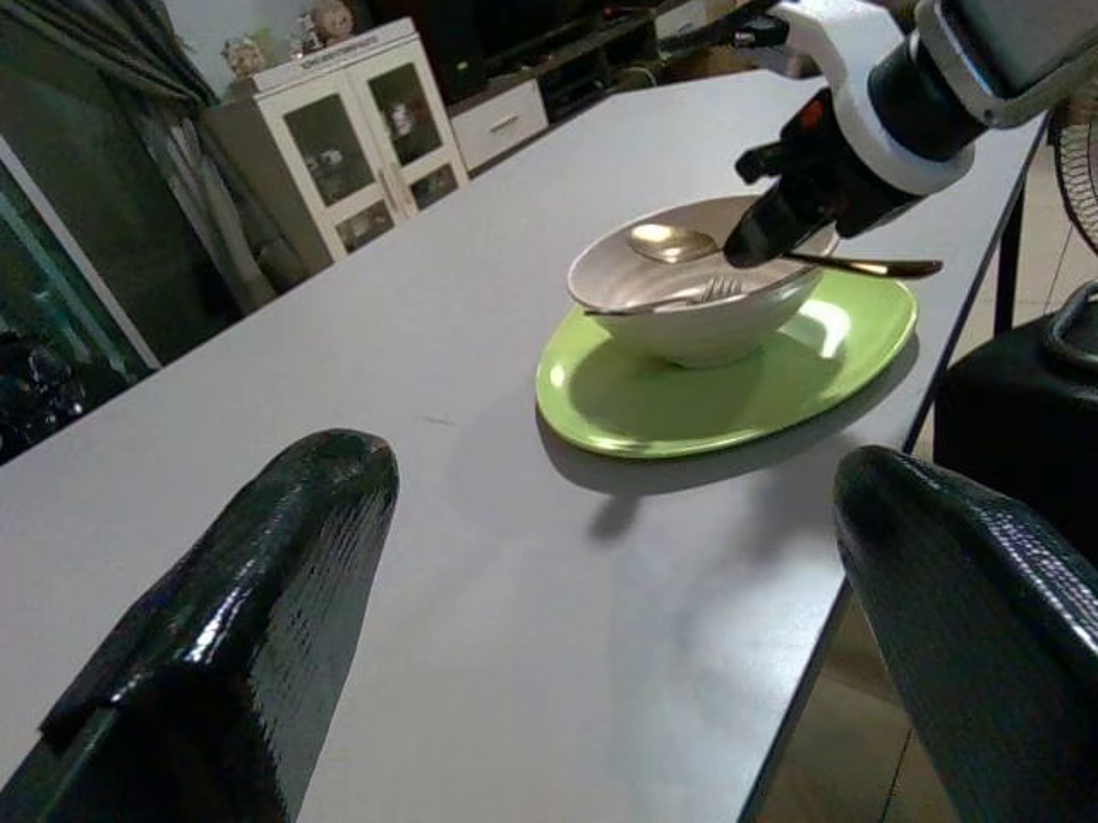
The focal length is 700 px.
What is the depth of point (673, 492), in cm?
32.8
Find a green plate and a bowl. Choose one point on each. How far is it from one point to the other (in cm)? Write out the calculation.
Green plate: at (615, 402), depth ≈ 39.8 cm
Bowl: at (717, 333), depth ≈ 36.4 cm
Gap across the image ≈ 6.2 cm
Depth gap = 39.8 - 36.4 = 3.4 cm
Total distance = sqrt(gap across the image^2 + depth gap^2) = sqrt(6.2^2 + 3.4^2) = 7.1 cm
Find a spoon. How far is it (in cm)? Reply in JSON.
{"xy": [664, 244], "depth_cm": 44.8}
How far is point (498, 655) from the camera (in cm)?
27.7
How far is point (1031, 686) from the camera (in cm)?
6.2
